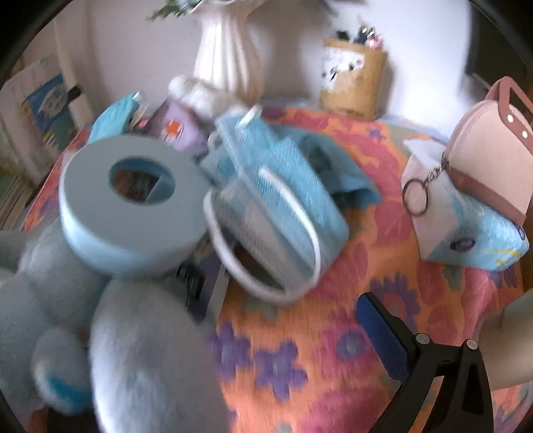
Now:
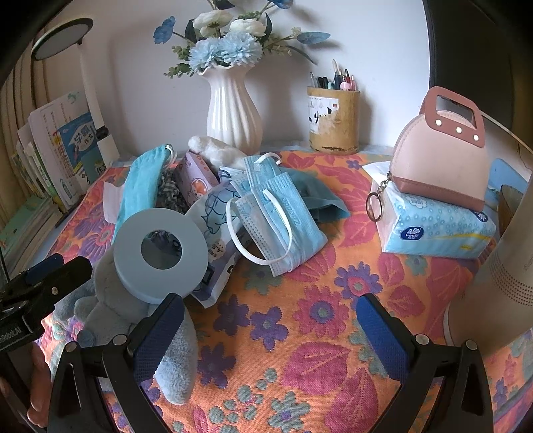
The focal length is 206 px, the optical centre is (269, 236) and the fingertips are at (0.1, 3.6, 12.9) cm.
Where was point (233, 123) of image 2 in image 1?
[228, 66]
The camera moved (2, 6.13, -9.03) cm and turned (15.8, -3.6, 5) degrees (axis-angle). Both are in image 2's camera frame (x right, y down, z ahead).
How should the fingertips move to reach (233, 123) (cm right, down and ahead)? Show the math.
Same point in image 1: (228, 66)
Lens distortion: too large to triangulate
Depth by eye: about 27.1 cm
Right of the camera: about -5.3 cm
Down from the camera: about -16.8 cm
Offset = (right, down, depth) - fingertips = (-5.3, -16.8, 27.1) - (0.1, 3.6, 12.9) = (-5.4, -20.4, 14.2) cm
Between the fingers? no
